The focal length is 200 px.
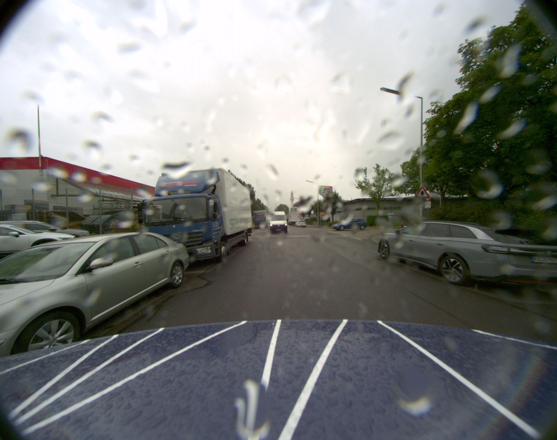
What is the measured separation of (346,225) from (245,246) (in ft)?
51.0

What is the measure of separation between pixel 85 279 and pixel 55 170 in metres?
32.0

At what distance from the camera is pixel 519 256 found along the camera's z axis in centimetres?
375

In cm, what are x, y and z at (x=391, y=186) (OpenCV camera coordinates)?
(1553, -495, 2723)

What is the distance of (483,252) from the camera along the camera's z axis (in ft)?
13.5

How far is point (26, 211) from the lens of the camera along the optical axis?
54.1 ft

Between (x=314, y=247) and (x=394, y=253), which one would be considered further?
(x=314, y=247)

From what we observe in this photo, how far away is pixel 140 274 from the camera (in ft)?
11.8

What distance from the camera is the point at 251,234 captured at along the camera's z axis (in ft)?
49.5

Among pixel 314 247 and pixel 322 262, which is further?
pixel 314 247

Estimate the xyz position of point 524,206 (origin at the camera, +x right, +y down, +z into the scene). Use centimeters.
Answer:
(1604, -101, 1280)

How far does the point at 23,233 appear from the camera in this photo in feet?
31.2

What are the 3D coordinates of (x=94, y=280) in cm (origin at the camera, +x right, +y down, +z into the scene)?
(-257, 82, 272)

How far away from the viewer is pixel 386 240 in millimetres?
7534

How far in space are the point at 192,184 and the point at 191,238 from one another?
199 cm

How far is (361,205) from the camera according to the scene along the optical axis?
37.0m

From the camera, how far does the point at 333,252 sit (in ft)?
32.4

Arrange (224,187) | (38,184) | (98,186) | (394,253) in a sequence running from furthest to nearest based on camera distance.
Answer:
(98,186)
(38,184)
(224,187)
(394,253)

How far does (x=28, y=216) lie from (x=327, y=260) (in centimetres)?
2382

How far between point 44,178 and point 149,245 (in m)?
30.2

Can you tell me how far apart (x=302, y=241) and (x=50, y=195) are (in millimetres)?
29339

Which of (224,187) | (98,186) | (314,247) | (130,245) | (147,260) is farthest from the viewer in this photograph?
(98,186)

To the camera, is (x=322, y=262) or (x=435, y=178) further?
(x=435, y=178)
